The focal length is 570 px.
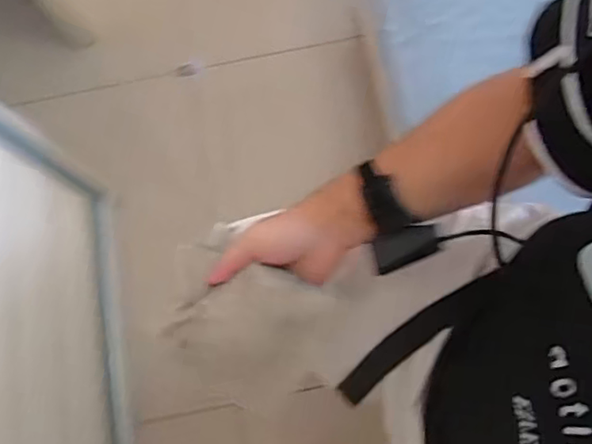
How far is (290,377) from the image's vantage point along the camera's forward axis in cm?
53.5

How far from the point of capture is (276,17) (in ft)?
5.381

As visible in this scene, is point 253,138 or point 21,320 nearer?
point 21,320

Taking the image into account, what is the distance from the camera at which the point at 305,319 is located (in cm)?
54.5

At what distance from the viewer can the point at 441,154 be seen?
522 mm

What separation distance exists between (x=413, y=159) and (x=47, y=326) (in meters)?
0.730

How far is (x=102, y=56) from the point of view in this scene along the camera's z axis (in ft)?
4.957

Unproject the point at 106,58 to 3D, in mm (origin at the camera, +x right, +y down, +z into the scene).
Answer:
(-492, -427, 1509)

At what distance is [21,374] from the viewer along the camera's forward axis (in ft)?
3.019

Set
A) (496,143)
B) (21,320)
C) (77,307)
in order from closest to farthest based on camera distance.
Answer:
(496,143) < (21,320) < (77,307)

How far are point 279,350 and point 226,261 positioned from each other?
0.323ft

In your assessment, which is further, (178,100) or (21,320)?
(178,100)

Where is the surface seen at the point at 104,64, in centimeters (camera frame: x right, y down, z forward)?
(-49.6, -40.8, 150.2)

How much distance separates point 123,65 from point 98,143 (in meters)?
0.221

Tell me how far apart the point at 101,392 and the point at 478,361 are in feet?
2.491

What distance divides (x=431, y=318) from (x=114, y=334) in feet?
2.431

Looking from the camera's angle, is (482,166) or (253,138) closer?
(482,166)

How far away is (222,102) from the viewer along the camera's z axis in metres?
1.579

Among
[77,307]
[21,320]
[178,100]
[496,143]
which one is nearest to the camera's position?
[496,143]

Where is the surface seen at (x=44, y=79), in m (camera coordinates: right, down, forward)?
(-0.628, -0.357, 1.462)

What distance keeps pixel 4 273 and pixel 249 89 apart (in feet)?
2.755

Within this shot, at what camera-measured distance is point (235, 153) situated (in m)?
1.679

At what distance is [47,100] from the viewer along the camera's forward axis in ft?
4.792
